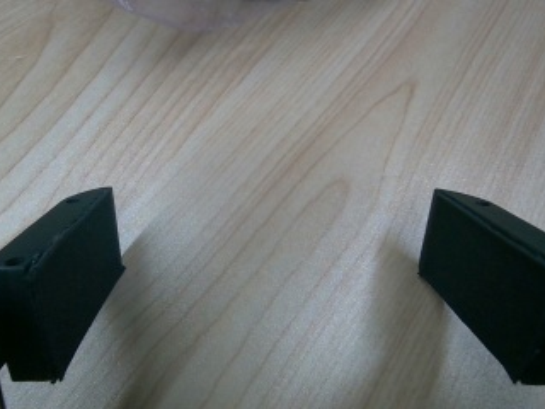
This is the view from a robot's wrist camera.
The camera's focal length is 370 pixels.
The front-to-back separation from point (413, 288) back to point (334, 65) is 3.3 centimeters.
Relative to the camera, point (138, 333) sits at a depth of 9.1 centimeters.
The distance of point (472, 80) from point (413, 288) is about 8.1 centimeters.
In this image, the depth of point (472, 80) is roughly 13.6 centimeters.
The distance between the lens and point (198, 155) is 11.5 centimeters.
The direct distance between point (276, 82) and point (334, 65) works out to 2.3 centimeters.
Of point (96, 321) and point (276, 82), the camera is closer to point (96, 321).
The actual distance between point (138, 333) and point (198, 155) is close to 5.4 centimeters.
